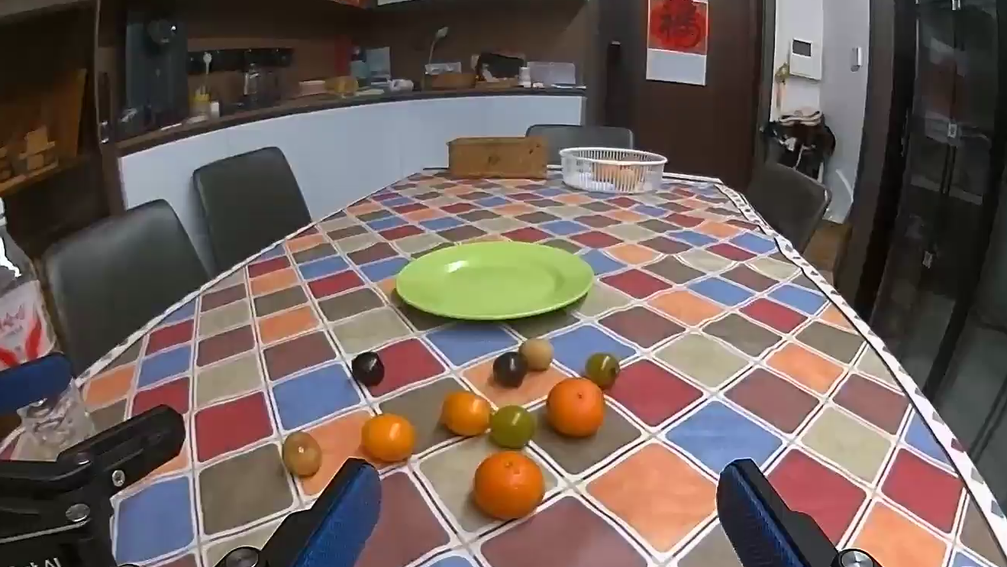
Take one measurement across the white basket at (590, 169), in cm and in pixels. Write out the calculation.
True span ≈ 23.7 cm
Edge pixels: (561, 166), (662, 174)
Apparent span = √((662 - 561)² + (174 - 166)²) = 101 px
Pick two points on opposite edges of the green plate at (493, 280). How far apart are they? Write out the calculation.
True span ≈ 22.0 cm
Edge pixels: (395, 284), (593, 276)
Apparent span = √((593 - 395)² + (284 - 276)²) = 198 px
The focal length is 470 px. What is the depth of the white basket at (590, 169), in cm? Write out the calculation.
Depth = focal length · true span / apparent span = 470 · 23.7 / 101 = 110.3 cm
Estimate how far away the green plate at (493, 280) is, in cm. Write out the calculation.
Depth = focal length · true span / apparent span = 470 · 22.0 / 198 = 52.2 cm
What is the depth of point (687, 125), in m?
2.388
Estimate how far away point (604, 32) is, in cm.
217.0
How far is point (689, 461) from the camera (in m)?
0.296
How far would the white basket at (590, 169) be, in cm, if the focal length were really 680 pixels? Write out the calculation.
Depth = focal length · true span / apparent span = 680 · 23.7 / 101 = 159.6 cm
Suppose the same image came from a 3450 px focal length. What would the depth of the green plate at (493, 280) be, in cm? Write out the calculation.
Depth = focal length · true span / apparent span = 3450 · 22.0 / 198 = 383.3 cm
